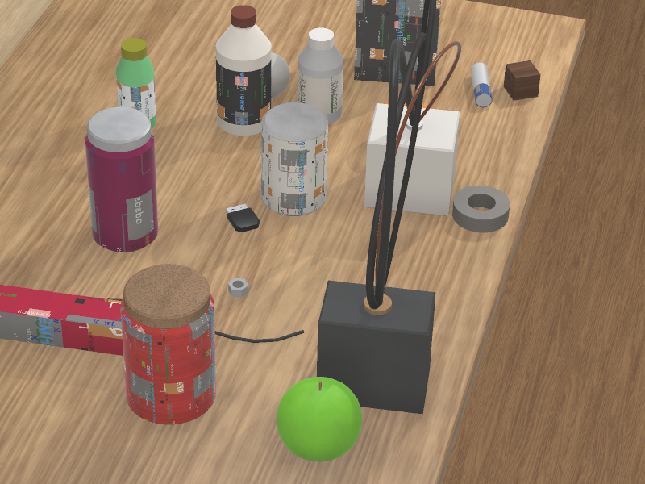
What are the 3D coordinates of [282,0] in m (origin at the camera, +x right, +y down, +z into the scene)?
(-0.053, -0.322, 2.418)

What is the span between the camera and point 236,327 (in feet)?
6.214

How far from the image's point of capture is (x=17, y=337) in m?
1.866

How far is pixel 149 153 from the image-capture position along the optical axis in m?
1.923

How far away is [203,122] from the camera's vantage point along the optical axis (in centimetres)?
218.9

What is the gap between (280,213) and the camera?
6.700 ft

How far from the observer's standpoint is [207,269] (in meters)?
1.969

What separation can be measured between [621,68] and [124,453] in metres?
2.243

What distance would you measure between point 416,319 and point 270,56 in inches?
19.90

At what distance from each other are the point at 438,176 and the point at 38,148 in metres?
0.482

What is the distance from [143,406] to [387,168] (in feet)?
1.146

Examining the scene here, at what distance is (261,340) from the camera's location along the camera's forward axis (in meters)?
1.874

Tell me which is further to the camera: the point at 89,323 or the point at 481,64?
the point at 481,64

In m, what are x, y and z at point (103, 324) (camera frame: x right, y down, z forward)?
(-0.222, 0.084, 1.834)

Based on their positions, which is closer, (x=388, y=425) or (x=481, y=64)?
(x=388, y=425)

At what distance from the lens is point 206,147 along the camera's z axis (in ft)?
7.048

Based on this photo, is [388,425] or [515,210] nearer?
[388,425]

